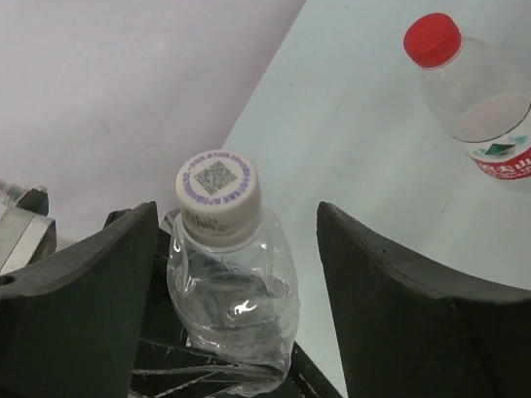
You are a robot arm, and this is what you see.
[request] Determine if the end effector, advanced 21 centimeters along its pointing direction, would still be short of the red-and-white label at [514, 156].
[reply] no
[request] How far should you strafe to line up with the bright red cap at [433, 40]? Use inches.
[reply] right: 4.8 inches
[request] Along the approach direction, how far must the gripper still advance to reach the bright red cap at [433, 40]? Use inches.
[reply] about 5.1 inches
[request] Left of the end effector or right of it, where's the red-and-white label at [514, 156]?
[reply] right
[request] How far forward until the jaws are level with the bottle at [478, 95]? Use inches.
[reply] about 4.8 inches
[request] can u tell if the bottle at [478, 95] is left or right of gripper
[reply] right
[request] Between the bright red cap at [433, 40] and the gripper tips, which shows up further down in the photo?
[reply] the gripper tips
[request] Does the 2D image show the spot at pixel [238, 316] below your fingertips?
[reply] yes
